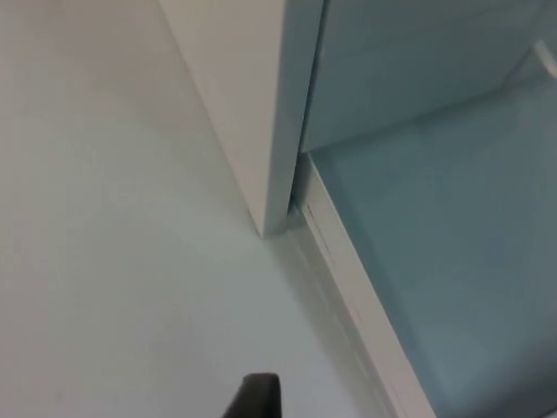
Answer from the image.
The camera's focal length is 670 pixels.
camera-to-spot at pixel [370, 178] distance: 44.2 cm
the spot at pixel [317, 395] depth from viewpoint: 39.1 cm
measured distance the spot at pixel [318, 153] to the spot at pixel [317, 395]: 14.4 cm
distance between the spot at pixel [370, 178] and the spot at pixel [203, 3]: 15.8 cm
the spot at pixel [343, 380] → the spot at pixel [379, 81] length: 18.4 cm
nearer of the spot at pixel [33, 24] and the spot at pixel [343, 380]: the spot at pixel [343, 380]
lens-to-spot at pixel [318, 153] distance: 35.2 cm
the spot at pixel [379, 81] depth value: 30.1 cm
